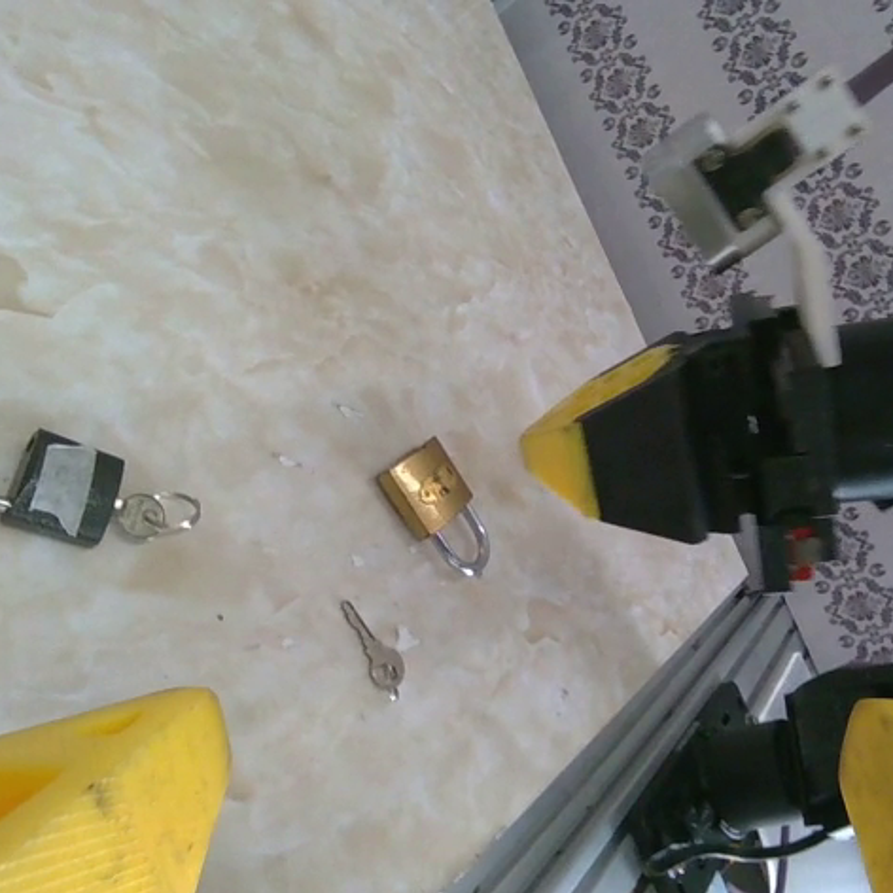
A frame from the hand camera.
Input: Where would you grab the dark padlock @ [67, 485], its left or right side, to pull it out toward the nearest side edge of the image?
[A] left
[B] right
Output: A
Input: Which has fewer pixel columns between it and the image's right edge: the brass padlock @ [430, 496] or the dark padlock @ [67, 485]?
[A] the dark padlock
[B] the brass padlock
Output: B
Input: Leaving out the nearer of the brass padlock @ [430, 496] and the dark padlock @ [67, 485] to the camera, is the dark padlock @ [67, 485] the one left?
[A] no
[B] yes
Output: A
